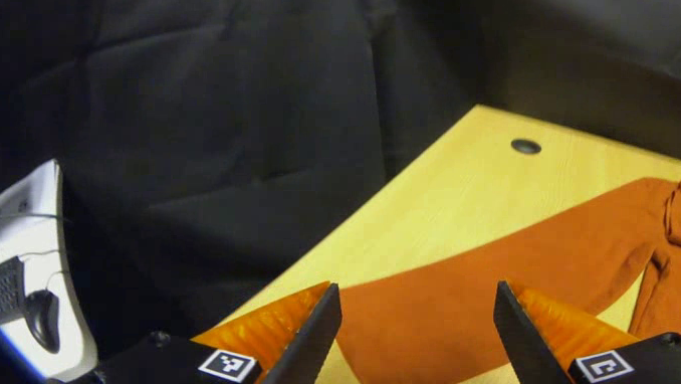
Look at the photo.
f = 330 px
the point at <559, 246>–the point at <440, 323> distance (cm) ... 16
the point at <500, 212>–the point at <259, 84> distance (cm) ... 48
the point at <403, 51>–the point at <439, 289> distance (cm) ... 56
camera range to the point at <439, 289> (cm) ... 26
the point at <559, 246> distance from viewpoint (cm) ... 27
